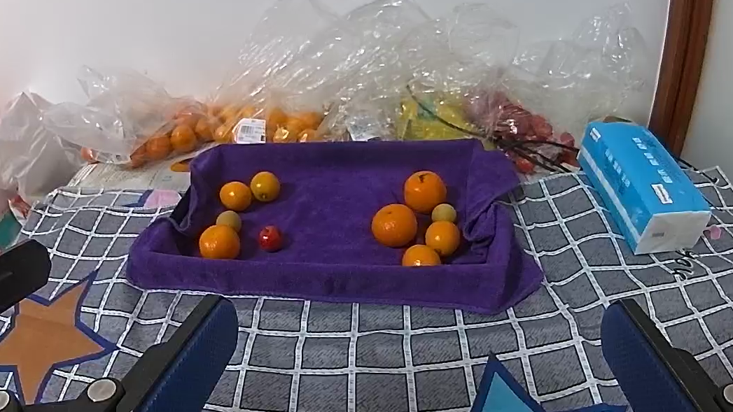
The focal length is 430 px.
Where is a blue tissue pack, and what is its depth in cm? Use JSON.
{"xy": [658, 210], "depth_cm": 34.9}
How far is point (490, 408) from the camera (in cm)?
26.4
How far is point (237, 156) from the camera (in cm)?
49.9
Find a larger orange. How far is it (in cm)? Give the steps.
Pixel: (394, 223)
Opposite edges: (371, 225), (417, 225)
Size in the image = 417 - 371 = 46 px
Real size: about 4.2 cm
Distance from the camera = focal length * real size / size in the image = 430 * 4.2 / 46 = 39.3 cm
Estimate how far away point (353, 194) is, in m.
0.471
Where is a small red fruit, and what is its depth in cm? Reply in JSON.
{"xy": [269, 238], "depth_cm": 38.9}
